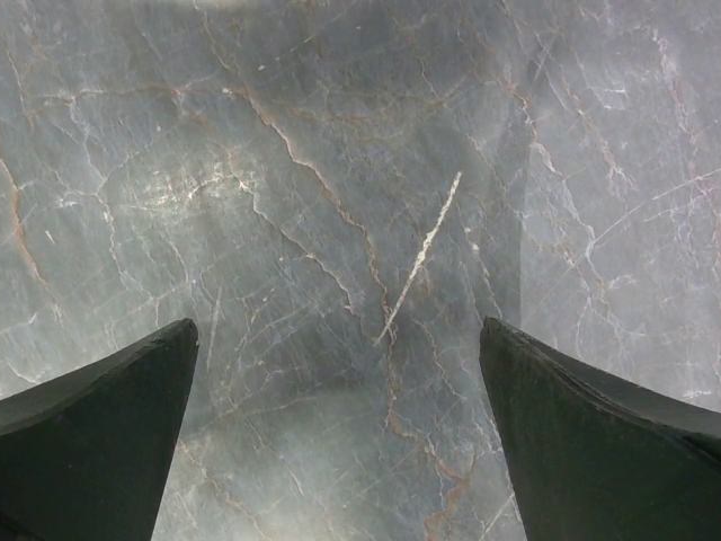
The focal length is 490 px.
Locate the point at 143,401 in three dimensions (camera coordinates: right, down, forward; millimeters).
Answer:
(-49, 30, 108)

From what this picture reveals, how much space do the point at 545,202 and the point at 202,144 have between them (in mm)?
126

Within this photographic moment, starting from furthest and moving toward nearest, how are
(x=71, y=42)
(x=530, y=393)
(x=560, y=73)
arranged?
(x=560, y=73)
(x=71, y=42)
(x=530, y=393)

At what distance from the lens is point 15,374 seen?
15.7cm

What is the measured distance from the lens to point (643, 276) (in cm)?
19.1

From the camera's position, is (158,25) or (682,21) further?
(682,21)

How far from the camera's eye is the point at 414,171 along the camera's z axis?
17.6 centimetres

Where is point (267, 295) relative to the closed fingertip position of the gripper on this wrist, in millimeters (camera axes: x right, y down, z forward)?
(-25, -9, 20)

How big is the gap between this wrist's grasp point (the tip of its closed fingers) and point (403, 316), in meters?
0.036

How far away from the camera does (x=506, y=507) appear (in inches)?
7.25

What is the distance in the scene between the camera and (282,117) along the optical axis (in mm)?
169

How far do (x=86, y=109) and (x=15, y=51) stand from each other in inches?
1.14

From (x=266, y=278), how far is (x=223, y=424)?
0.174ft

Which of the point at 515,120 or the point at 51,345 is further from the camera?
the point at 515,120

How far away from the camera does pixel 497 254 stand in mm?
182

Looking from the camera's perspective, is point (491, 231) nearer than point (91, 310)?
No

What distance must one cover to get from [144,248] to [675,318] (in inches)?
7.88

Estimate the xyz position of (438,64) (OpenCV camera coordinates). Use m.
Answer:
(0.028, -0.074, 0.177)

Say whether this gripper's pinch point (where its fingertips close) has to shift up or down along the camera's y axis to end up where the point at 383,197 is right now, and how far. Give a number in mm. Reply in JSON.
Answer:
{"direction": "up", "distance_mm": 44}

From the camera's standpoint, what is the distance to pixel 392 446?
177mm

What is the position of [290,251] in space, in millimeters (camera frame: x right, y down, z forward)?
(-25, -6, 170)

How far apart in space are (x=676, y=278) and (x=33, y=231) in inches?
9.26

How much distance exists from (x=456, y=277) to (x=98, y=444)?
0.128m

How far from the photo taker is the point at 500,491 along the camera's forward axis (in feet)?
0.603

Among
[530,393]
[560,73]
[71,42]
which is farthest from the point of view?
[560,73]

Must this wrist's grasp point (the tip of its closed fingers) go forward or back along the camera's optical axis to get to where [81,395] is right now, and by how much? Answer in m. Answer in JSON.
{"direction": "back", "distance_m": 0.065}

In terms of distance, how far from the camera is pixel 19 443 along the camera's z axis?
0.066m
